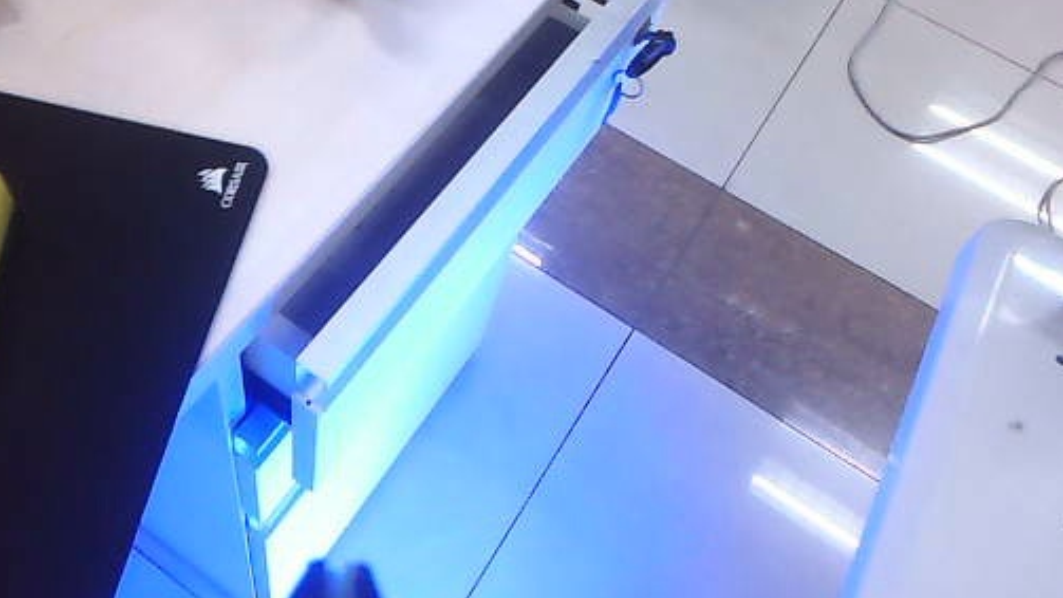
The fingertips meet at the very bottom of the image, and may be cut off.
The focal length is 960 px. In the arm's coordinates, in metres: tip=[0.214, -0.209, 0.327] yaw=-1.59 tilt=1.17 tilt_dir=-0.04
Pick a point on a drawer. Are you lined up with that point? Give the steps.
Drawer: pixel (459, 235)
Going straight down, the gripper lands: below the picture
Gap right in the picture: about 0.036 m
Gap up in the picture: about 0.268 m
Picture right, in the arm's axes = (cos(yaw), sin(yaw)) = (cos(-1.59), sin(-1.59)) = (-0.019, -1.000)
Picture up, in the arm's axes = (-sin(yaw), cos(yaw)) = (1.000, -0.019)
Move = gap right * picture right + gap up * picture up = 0.036 * (-0.019, -1.000) + 0.268 * (1.000, -0.019) = (0.267, -0.041) m
Goal = tip + move = (0.214, -0.209) + (0.267, -0.041) = (0.481, -0.250) m
Length of the move = sqrt(0.267^2 + (-0.041)^2) = 0.270 m
Lined up (within 0.02 m)? 0.270 >= 0.02, so no
